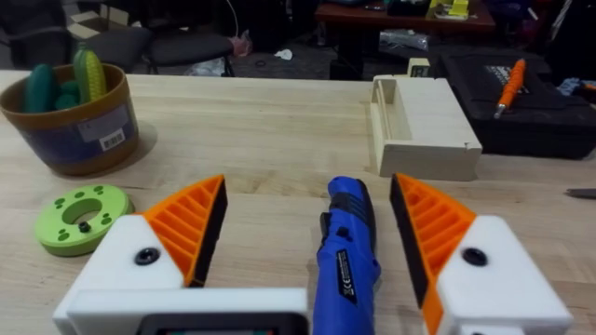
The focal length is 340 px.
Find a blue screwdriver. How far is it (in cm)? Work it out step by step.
Pixel: (347, 251)
Edges: (317, 254), (376, 259)
Apparent size = √((376 − 317)² + (259 − 254)²) = 59 px
Physical size ≈ 5.2 cm
Distance from the camera = focal length × physical size ÷ apparent size = 340 × 5.2 ÷ 59 = 30.0 cm
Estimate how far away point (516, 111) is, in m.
0.43
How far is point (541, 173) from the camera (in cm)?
43.3
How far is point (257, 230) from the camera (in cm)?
36.2
